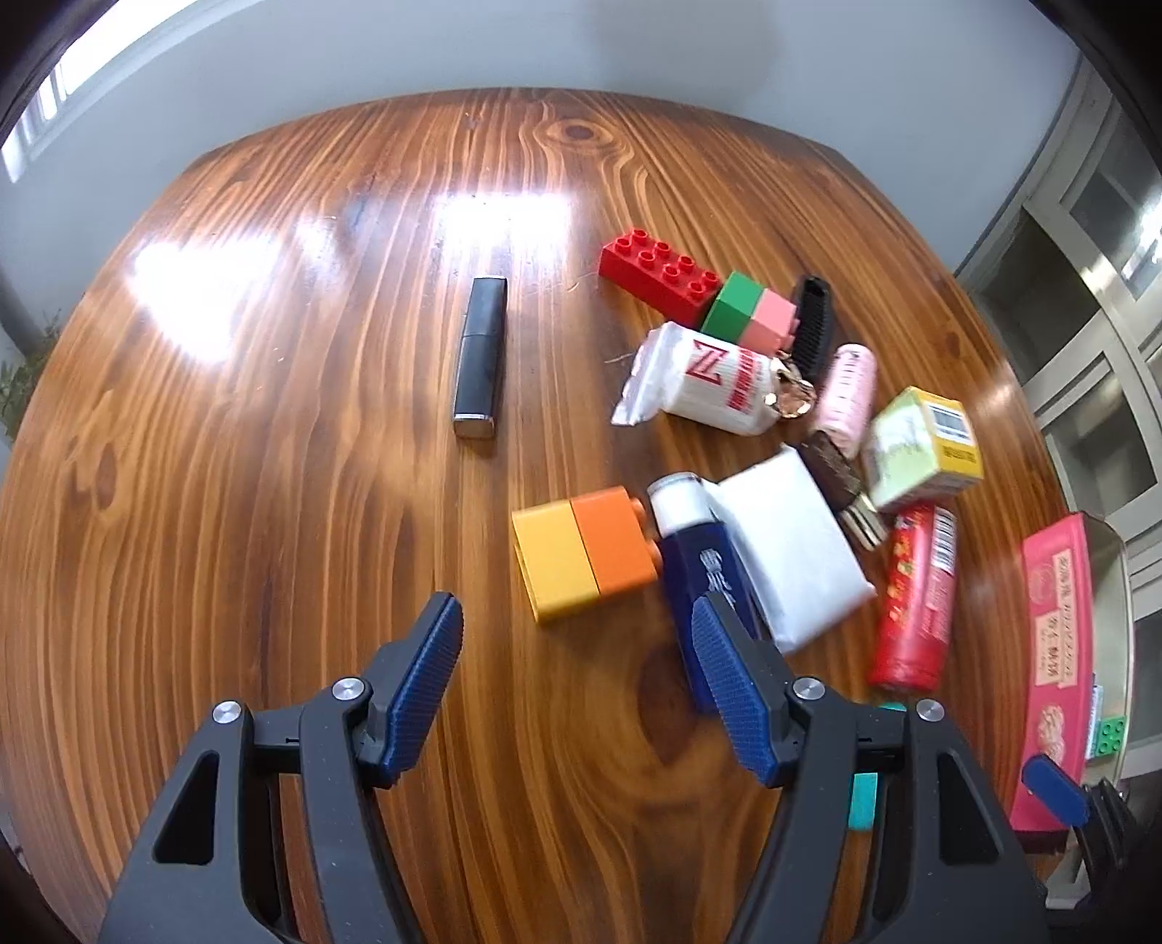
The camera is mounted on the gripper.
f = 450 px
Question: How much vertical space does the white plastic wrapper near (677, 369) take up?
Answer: Its top is 3.8 cm up.

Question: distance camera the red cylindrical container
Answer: The red cylindrical container sits about 14.0 cm away.

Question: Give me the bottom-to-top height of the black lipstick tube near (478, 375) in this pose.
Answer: It's 1.9 cm tall.

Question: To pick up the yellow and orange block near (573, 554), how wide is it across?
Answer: 4.0 cm, roughly.

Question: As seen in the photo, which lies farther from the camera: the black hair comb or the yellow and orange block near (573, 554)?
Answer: The black hair comb sits farther back.

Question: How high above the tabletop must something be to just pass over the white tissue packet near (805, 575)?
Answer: It reaches 1.9 cm.

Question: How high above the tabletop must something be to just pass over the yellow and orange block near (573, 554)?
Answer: It reaches 3.2 cm.

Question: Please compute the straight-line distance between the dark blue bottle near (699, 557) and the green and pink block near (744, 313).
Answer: About 12.0 cm, straight-line.

